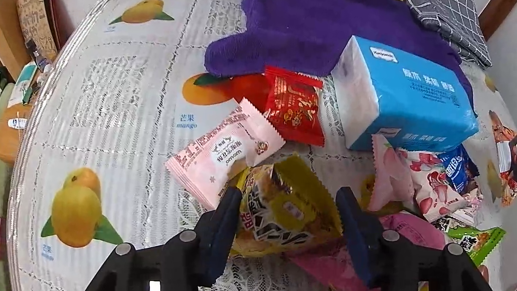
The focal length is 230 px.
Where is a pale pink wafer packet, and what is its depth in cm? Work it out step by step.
Position in the image: (226, 151)
Endpoints: (185, 189), (265, 116)
Size in the image = √((265 − 185)² + (189 − 116)²) = 108 px
Actual size ≈ 7.2 cm
Depth = focal length × actual size / size in the image = 230 × 7.2 / 108 = 15.3 cm
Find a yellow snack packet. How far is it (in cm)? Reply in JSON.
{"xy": [289, 206], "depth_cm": 9.7}
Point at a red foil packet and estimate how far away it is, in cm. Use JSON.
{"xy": [296, 110], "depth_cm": 17.4}
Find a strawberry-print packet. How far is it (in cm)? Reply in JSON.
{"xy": [437, 184], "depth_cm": 16.7}
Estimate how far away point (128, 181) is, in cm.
13.3
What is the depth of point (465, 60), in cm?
39.6
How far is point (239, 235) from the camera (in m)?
0.105
